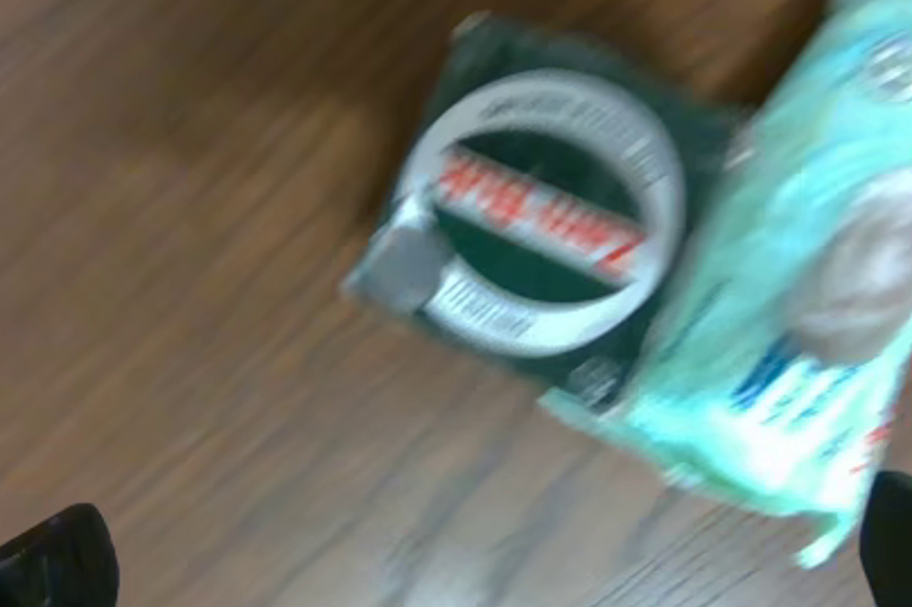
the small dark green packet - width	2.3 inches
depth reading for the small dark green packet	5.8 inches
